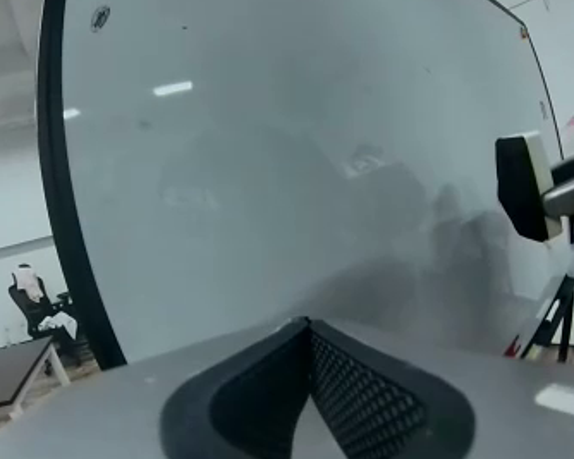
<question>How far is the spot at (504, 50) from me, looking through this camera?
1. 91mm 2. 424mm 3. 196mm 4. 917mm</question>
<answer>2</answer>
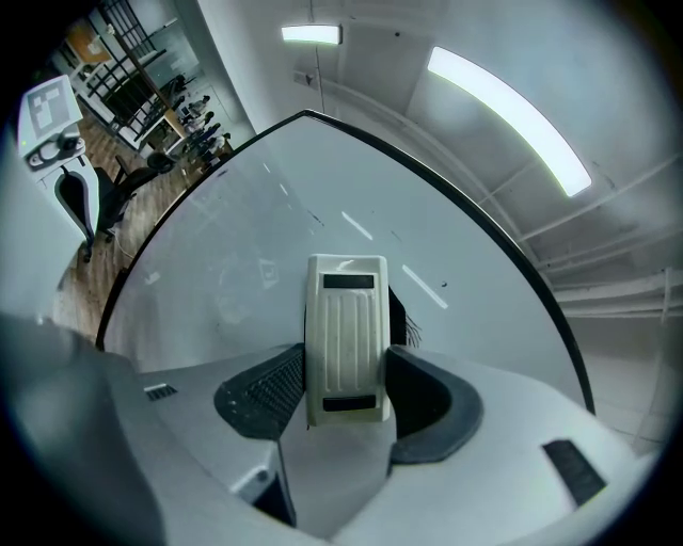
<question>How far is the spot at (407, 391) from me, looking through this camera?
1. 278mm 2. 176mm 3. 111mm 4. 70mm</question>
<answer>4</answer>
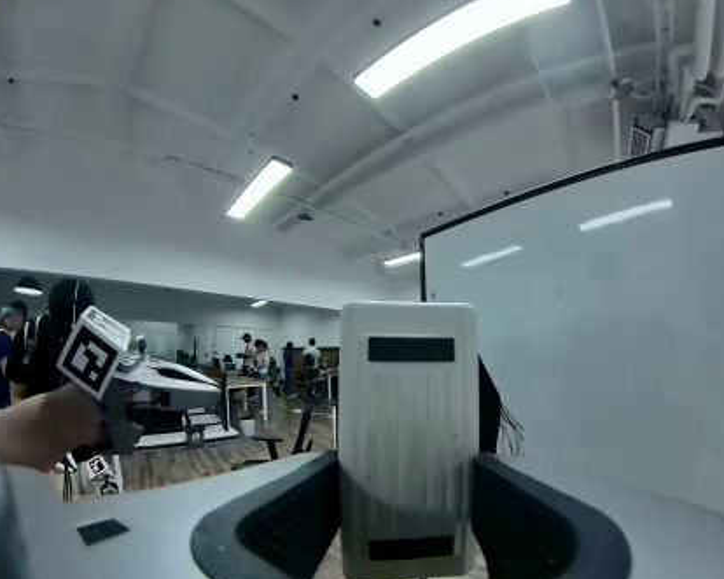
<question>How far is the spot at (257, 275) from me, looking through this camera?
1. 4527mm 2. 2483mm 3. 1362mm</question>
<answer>1</answer>
